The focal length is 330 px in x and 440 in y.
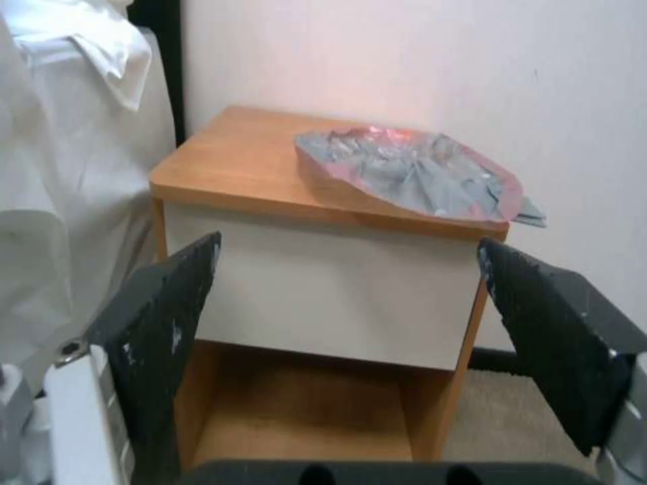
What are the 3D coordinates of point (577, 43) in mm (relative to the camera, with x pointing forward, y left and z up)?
(580, -450, 263)

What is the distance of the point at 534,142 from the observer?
0.642m

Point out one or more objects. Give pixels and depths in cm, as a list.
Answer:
- table (236, 158): 41.2 cm
- garbage bag (411, 174): 33.8 cm

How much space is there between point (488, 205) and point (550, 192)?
0.474m

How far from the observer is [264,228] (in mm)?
359

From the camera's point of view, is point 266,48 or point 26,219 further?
point 266,48

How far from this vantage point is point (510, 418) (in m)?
0.747

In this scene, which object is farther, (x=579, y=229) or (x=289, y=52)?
(x=579, y=229)

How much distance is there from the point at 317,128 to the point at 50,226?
422 millimetres

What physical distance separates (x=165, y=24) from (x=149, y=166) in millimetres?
212

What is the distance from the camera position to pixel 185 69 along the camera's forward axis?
615mm

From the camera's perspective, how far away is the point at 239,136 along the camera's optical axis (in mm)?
490

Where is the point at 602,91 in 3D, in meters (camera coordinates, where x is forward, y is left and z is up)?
(0.605, -0.516, 0.208)

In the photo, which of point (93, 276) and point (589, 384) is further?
point (93, 276)

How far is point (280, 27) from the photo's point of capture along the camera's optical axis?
58.9 cm

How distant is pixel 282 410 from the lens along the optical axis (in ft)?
2.014

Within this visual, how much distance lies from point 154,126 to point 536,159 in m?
0.699

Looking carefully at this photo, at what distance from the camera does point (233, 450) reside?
555mm
